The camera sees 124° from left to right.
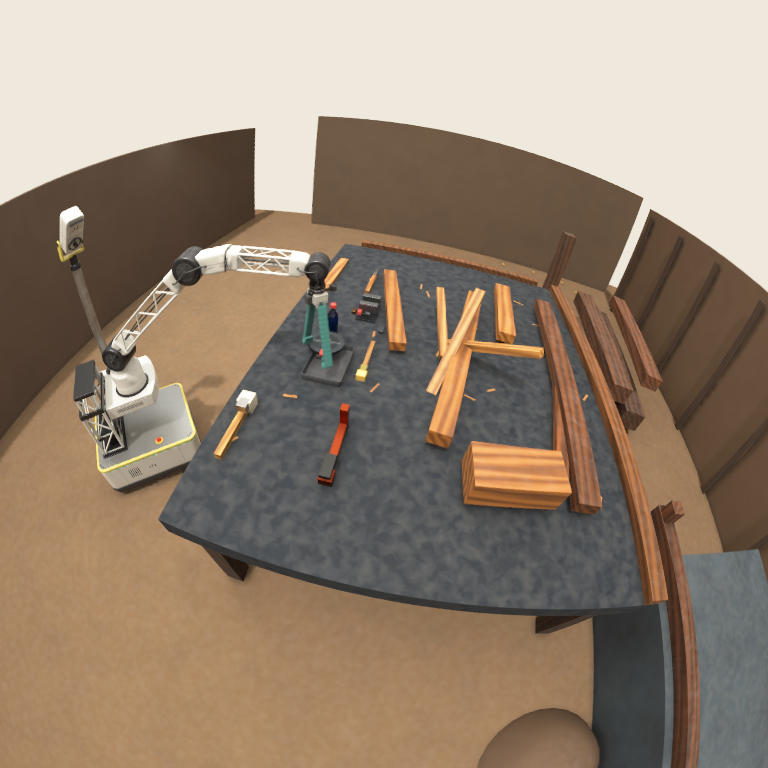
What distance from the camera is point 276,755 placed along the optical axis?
2.869ft

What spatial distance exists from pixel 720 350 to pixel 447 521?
10.986 ft

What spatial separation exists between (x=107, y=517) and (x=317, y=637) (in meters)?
1.40

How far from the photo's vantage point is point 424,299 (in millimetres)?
2177

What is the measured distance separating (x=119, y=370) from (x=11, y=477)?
1568 mm

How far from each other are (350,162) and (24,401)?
5.07 m

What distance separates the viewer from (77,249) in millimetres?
1131

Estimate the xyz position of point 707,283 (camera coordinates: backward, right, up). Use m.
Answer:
(-2.469, 3.352, 1.041)

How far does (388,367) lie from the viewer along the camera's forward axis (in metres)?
1.64

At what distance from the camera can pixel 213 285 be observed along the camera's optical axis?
11.601 feet

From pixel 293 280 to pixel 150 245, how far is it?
1.77 m

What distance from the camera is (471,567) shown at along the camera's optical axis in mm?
987

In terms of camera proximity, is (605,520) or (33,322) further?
(33,322)

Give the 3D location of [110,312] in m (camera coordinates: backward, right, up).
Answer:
(-2.836, -2.821, 0.738)

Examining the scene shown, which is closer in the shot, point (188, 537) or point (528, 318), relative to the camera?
point (188, 537)

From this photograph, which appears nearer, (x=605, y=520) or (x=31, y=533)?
(x=605, y=520)

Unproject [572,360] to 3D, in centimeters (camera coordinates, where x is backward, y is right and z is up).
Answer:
(-192.2, 113.6, 14.2)

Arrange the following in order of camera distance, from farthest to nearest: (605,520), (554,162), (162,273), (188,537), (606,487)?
(554,162), (162,273), (606,487), (605,520), (188,537)

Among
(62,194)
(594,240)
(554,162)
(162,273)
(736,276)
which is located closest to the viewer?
(62,194)

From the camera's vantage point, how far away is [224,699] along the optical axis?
3.386ft

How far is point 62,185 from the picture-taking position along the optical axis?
1726 millimetres

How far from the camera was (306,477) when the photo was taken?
1.16m

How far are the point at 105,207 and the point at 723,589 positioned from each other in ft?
17.85
